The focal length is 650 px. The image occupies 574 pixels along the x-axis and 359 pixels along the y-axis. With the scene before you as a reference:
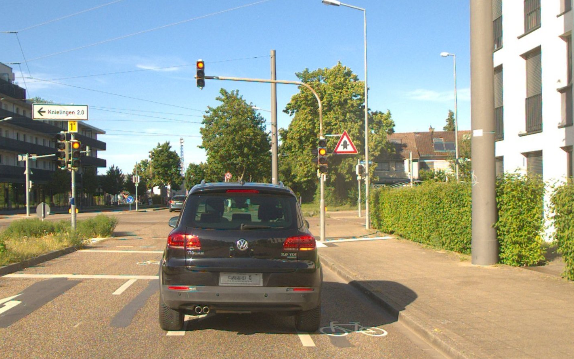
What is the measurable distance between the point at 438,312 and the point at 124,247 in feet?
42.3

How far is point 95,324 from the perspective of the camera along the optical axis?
24.9 ft

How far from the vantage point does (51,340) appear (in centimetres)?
670

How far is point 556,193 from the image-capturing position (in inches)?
430

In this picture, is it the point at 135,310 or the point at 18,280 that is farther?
the point at 18,280

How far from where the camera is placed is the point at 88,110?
69.9ft

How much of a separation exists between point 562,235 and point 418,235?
27.7 ft

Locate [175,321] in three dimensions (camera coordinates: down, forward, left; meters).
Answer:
(1.50, 7.15, 1.23)

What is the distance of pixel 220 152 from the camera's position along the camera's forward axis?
69.3 metres

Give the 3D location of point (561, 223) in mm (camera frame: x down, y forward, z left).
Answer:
(695, 11036, -4549)

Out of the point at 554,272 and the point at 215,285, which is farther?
the point at 554,272

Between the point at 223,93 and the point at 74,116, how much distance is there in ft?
162

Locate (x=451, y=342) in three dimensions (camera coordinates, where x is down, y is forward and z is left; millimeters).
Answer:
(1551, 6555, -1643)

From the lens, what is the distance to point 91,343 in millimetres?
6664

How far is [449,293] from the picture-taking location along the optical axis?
31.0 feet

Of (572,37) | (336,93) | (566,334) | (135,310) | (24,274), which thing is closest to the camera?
(566,334)

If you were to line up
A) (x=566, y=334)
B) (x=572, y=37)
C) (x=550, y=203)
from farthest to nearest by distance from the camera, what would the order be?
(x=572, y=37), (x=550, y=203), (x=566, y=334)

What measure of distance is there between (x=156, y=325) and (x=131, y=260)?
320 inches

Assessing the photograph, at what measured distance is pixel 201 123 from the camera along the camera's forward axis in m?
70.9

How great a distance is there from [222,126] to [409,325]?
62662 mm

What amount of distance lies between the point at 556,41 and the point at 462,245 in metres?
6.56

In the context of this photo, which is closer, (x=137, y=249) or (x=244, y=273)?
(x=244, y=273)

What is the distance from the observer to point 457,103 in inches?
1356
